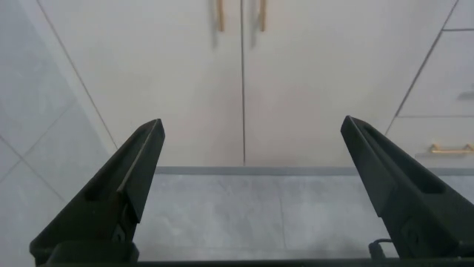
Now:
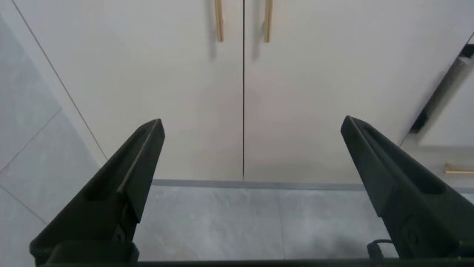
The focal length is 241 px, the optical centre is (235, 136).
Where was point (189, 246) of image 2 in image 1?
[194, 229]
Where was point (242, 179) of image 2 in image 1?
[243, 164]
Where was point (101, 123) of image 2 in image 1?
[111, 112]
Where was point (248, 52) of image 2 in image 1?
[246, 41]
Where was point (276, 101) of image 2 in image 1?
[273, 87]
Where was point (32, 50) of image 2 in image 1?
[51, 43]
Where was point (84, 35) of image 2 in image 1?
[98, 29]
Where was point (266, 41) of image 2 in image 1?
[263, 29]
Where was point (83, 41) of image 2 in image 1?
[97, 34]
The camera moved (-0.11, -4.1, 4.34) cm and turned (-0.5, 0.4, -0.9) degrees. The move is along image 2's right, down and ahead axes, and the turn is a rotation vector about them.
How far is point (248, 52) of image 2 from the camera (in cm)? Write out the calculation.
Match in image 1: (246, 41)
Lens distortion: small
Without the rotation = (246, 41) rotated by (0.5, -0.4, 0.9) degrees = (246, 39)
Shift in y = 39 - 52 = -13 px
Pixels from centre = 39 - 136 = -97 px
Depth = (focal length × move down - pixels from centre × move ahead) / shift = (241 × (-4.1) - (-97) × 4.34) / (-13) = (-988.1 - (-420.98)) / (-13) = -567.12 / (-13) = 43.6 cm
